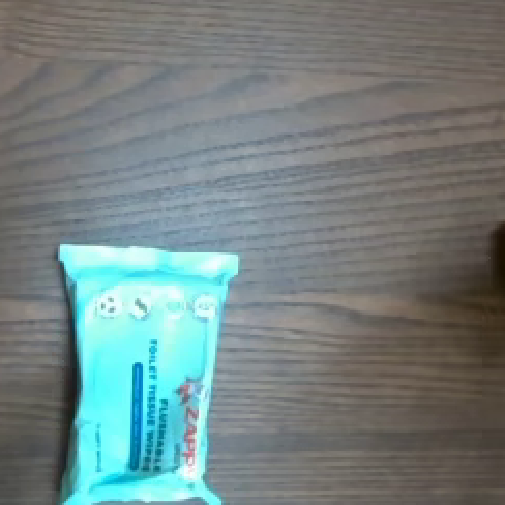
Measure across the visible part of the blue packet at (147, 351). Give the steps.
Real span ≈ 11.7 cm
Opposite edges: (145, 501), (149, 248)
Span in pixels = √((149 − 145)² + (501 − 248)²) = 253 px
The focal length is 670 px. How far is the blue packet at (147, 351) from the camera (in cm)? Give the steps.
Depth = focal length × real span ÷ span in pixels = 670 × 11.7 ÷ 253 = 31.0 cm
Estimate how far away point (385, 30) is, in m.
0.377
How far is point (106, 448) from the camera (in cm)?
31.3
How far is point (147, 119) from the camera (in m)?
0.352
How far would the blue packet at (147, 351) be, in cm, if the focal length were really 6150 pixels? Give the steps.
Depth = focal length × real span ÷ span in pixels = 6150 × 11.7 ÷ 253 = 284.4 cm
